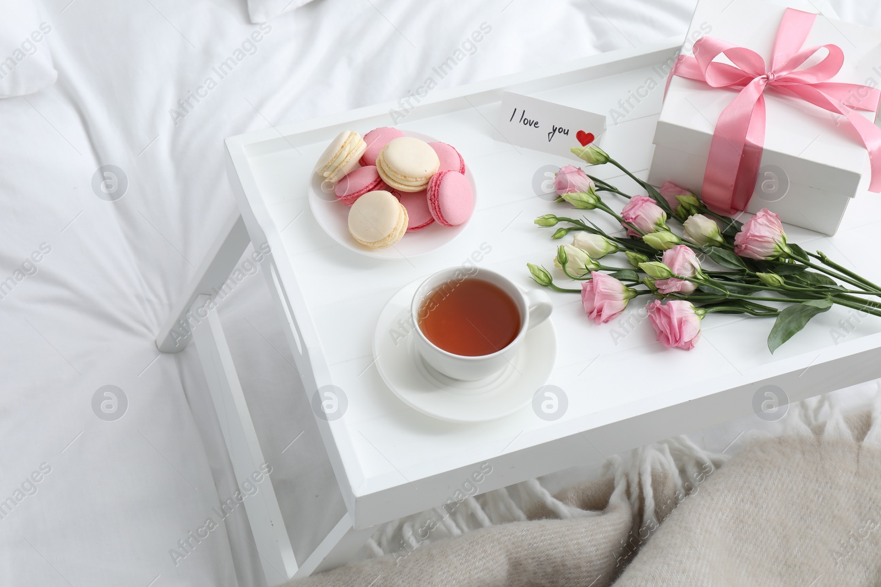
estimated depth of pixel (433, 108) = 0.99 m.
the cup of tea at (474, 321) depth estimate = 0.81 m.
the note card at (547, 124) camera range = 0.95 m.
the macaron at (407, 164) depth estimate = 0.88 m.
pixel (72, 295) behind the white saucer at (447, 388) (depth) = 0.36 m.
